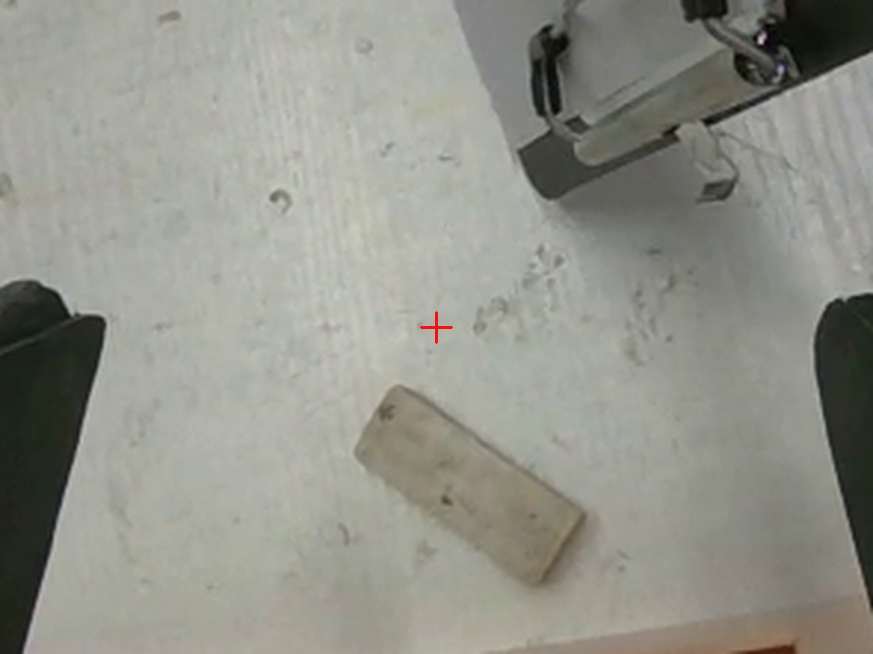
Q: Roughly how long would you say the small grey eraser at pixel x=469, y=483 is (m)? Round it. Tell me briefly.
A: 0.05 m, roughly.
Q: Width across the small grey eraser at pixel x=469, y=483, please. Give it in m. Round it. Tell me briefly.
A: Maybe 0.02 m.
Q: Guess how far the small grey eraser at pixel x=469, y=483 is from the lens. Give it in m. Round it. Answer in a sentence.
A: The camera is 0.30 m from the small grey eraser at pixel x=469, y=483.
